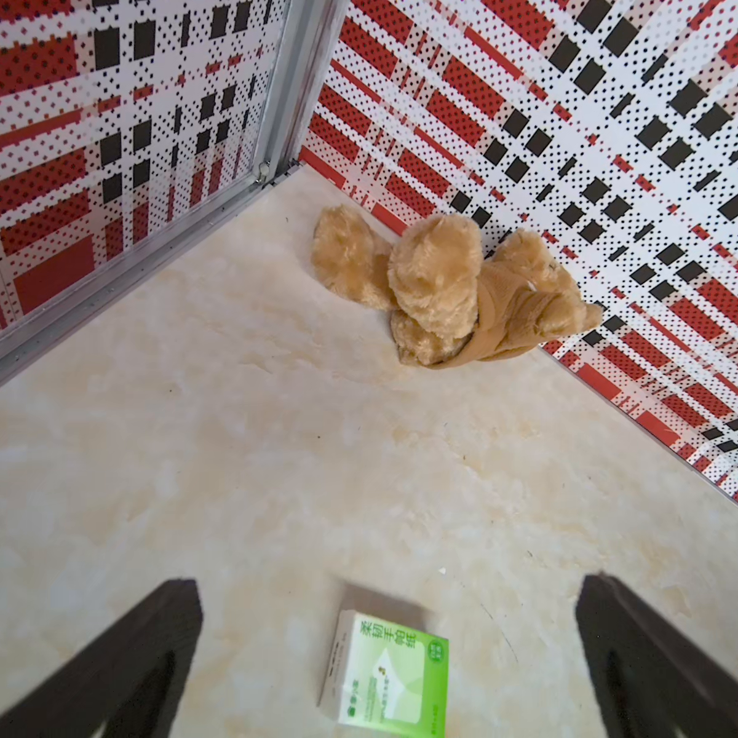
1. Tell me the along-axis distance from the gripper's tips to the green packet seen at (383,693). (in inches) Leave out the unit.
3.0
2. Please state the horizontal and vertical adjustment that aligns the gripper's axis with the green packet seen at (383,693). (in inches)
left 0.1, down 7.5
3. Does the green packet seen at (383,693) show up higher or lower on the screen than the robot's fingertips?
lower
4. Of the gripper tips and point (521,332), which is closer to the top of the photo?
point (521,332)
